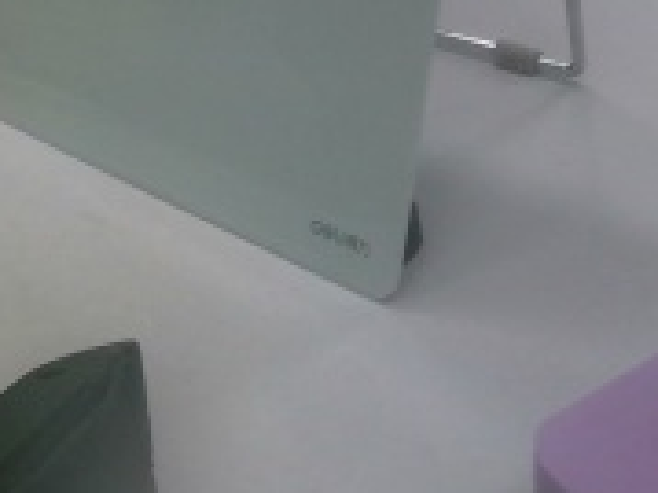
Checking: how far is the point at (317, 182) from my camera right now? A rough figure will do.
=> 23 cm
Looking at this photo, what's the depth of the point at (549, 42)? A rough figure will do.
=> 33 cm
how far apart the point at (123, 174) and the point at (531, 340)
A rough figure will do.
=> 16 cm
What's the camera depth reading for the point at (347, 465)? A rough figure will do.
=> 18 cm
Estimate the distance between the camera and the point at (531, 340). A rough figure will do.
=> 21 cm
